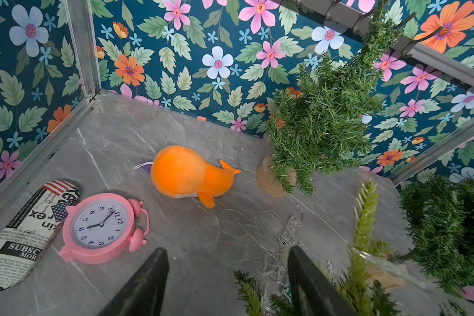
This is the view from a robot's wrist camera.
Measure the gap from the fingertips to the newsprint case at pixel (22,235). Measure in centimeters. A rough figure will do.

38 centimeters.

what's the side-to-side gap from the fingers to the pink clock at pixel (101,226)
Measure in centimeters. A rough figure will do.

22 centimeters to the left.

Forward gap along the gripper's axis between gripper tips and the pink clock at pixel (101,226)? Measure in centimeters. A rough figure will do.

18 centimeters.

